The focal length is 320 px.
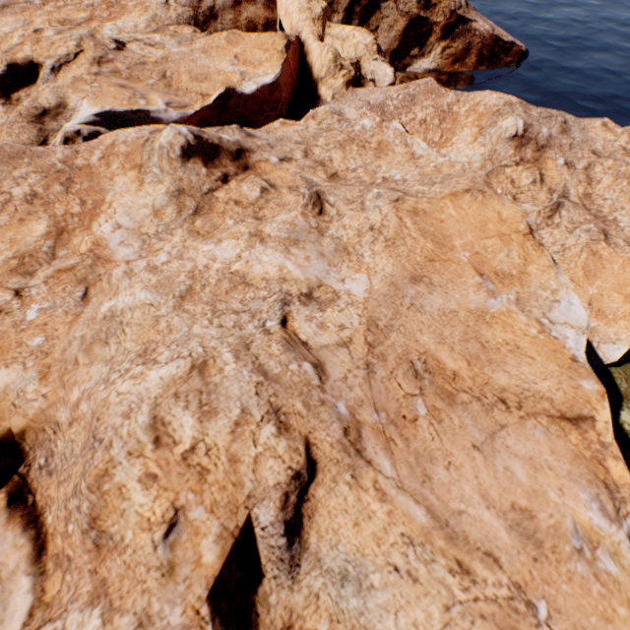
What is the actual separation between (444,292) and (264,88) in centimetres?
2772

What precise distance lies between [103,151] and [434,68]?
50275mm

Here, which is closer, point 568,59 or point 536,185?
point 536,185

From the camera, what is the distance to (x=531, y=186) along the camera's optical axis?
27078 millimetres

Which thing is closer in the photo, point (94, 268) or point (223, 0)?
point (94, 268)

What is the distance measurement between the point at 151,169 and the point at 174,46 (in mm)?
26406

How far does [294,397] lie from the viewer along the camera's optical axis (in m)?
11.2

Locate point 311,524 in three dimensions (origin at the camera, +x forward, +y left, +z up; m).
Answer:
(10.20, 0.11, -6.77)

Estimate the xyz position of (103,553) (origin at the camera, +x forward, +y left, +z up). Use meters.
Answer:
(9.42, 6.32, -7.14)

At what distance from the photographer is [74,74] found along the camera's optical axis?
27328 mm

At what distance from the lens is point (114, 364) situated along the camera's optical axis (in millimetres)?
13133

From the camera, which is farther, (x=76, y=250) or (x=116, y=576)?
(x=76, y=250)

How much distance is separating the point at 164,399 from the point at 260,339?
400 centimetres

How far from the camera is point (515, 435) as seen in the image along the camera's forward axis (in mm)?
12250

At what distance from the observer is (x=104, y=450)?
10078 millimetres

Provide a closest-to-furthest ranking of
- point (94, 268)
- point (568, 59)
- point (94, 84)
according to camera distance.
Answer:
point (94, 268), point (94, 84), point (568, 59)

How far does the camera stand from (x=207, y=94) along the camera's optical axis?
27.7 meters

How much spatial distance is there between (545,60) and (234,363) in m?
70.5

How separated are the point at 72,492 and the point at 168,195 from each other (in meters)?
15.6

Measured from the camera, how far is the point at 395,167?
21.0 m

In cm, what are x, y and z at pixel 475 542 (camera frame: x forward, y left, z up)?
(922, -471, -667)

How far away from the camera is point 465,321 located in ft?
47.7

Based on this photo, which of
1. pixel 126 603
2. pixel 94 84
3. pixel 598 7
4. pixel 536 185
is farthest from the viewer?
pixel 598 7
